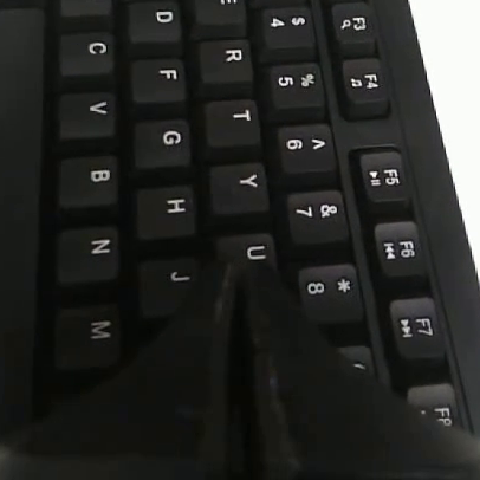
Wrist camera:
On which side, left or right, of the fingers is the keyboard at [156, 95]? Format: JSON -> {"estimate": "left"}
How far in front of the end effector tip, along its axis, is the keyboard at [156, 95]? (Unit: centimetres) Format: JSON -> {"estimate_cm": 5.4}
